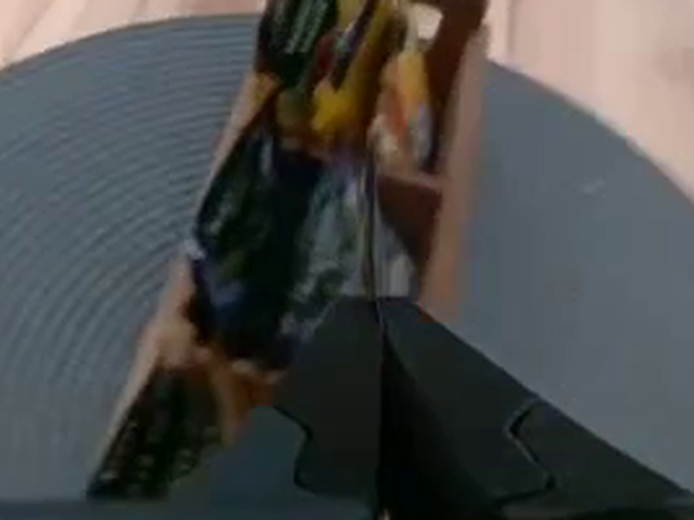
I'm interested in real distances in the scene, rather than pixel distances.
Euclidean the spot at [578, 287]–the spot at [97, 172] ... 180 millimetres.
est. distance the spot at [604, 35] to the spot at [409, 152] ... 171 millimetres.
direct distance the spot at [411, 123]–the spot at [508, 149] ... 72 millimetres.
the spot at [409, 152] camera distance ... 279 millimetres.
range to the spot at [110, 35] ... 337 millimetres.
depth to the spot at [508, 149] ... 343 millimetres.
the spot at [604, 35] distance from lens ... 398 millimetres.
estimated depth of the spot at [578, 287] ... 314 millimetres.
